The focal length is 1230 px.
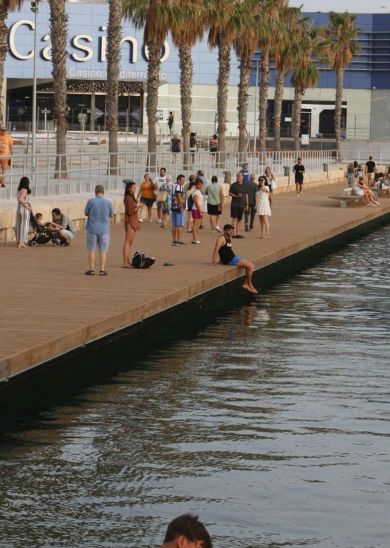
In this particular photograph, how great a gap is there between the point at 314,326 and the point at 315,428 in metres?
7.75

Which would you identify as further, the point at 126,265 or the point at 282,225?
the point at 282,225

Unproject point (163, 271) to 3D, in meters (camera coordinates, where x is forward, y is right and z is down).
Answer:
(24.71, -0.63, -0.05)

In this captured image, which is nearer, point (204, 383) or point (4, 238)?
point (204, 383)

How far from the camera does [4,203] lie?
3054cm

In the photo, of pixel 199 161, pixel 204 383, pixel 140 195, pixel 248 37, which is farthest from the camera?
pixel 248 37

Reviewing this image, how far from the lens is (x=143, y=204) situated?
105 feet

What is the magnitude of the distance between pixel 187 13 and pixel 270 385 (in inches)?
1606

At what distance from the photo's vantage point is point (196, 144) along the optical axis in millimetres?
72982

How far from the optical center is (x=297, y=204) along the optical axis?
5033 centimetres

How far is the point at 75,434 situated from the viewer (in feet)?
44.9

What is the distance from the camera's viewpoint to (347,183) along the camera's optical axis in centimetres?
6953

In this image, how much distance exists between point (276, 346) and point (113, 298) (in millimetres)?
2791

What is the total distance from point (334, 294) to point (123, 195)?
1296 centimetres

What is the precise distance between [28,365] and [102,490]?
3859 millimetres

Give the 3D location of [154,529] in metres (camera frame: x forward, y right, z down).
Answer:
(10.20, -0.34, 2.12)

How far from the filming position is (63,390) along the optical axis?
1595 centimetres

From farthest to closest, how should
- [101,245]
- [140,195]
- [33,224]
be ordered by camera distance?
[140,195] → [33,224] → [101,245]

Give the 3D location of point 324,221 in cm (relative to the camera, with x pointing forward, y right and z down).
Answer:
(4027, 423, -170)

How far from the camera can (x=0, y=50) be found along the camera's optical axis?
37.7m

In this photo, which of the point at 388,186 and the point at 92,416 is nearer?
the point at 92,416

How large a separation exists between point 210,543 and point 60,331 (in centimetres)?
1060

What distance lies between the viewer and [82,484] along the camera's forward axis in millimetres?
11664
